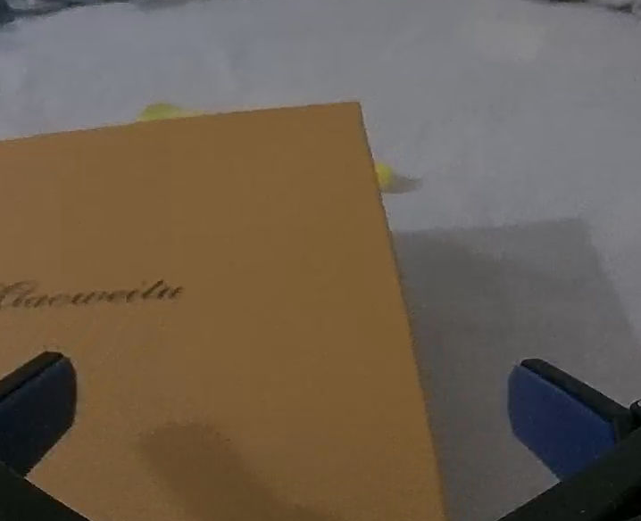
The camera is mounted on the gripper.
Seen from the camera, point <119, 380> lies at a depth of 245 mm.
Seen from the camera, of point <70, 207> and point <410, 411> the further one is point <70, 207>.
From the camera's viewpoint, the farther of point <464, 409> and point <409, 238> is point <409, 238>.
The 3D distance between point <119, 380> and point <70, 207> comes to 113 mm.
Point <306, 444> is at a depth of 223 mm.
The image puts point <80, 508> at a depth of 206 mm.
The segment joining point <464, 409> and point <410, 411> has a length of 138 mm.
